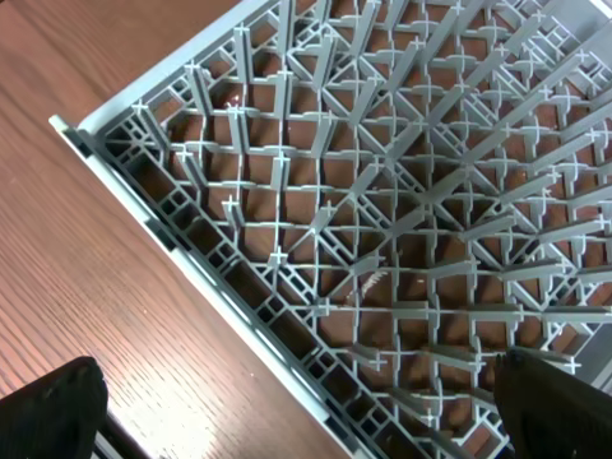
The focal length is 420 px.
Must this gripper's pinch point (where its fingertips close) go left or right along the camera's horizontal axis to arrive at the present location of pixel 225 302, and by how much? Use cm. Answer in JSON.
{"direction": "left", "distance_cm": 5.3}

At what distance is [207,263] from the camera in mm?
366

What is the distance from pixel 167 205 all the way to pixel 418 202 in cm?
24.3

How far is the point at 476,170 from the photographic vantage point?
42.5cm

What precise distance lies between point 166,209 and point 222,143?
8.5cm

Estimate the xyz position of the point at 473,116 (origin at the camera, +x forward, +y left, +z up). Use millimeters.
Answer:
(438, -175, 118)

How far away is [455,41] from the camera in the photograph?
448 millimetres

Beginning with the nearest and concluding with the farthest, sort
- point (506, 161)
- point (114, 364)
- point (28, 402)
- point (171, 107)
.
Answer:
point (28, 402) < point (114, 364) < point (171, 107) < point (506, 161)

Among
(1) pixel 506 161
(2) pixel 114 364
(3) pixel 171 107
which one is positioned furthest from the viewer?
(1) pixel 506 161

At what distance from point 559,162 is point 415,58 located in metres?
0.186

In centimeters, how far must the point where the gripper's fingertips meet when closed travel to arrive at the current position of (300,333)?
28.8

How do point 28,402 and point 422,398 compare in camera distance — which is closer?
point 28,402

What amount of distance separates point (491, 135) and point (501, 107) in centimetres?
4.1

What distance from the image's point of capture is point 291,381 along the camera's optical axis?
0.926 feet

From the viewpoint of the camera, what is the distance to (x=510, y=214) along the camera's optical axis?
406mm

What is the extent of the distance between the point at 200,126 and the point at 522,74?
34.6 centimetres

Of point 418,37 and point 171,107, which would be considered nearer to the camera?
point 171,107

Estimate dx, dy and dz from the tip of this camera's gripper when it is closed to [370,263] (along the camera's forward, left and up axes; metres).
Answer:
(0.290, -0.063, 0.003)

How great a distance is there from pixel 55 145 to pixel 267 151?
207mm

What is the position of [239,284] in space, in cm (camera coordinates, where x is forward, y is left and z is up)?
(38.0, 6.2, -5.1)

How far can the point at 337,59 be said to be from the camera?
43.3 cm

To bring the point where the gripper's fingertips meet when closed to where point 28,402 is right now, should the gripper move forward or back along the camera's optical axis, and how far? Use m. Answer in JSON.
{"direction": "back", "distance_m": 0.024}

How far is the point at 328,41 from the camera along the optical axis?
400 mm

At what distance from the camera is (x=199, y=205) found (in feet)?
1.261

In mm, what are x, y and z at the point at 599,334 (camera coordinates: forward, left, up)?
(401, -281, -101)

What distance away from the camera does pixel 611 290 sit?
424 mm

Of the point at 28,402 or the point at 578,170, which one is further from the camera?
the point at 578,170
